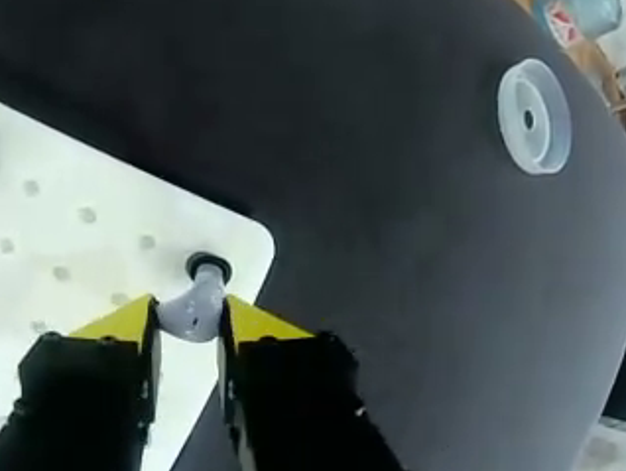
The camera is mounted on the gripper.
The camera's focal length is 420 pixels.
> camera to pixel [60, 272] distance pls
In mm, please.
approximately 111 mm
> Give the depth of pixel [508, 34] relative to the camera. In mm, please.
approximately 204 mm
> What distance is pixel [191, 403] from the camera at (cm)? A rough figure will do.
approximately 13 cm
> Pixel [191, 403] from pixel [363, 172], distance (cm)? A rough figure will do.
approximately 10 cm
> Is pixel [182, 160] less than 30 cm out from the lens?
yes
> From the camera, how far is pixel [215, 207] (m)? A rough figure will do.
approximately 0.13 m
